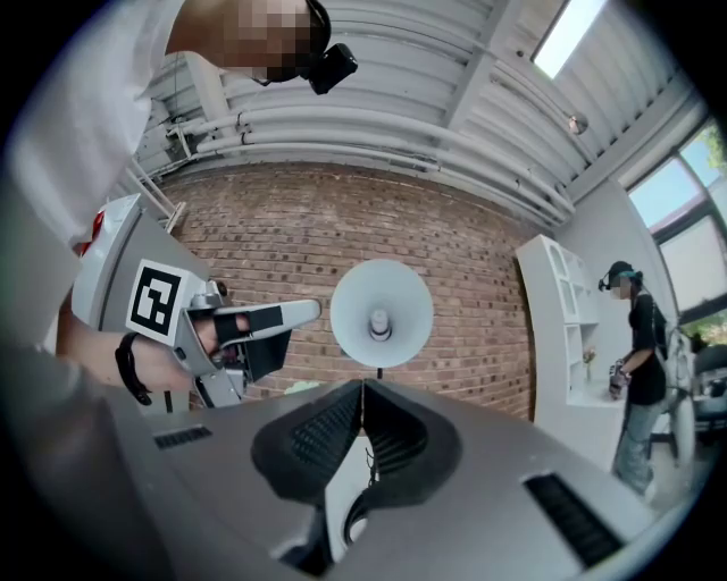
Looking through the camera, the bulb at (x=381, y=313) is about 10.5 inches away.
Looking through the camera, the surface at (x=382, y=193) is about 45.1 inches away.
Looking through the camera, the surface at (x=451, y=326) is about 36.1 inches away.
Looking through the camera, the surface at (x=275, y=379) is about 27.8 inches away.
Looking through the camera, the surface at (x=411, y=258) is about 39.7 inches away.
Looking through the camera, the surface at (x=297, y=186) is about 41.8 inches away.
